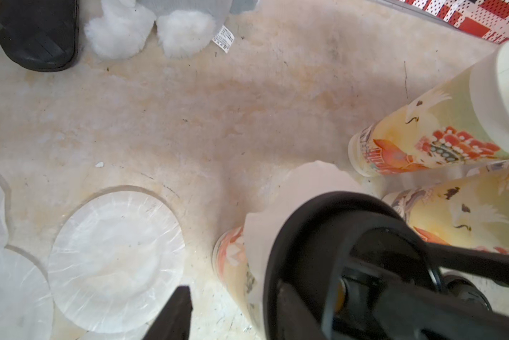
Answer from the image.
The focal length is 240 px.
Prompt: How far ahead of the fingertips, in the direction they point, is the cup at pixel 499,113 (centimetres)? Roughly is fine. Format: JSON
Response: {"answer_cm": 11}

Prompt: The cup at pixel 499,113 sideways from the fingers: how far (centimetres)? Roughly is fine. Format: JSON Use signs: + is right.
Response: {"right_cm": 19}

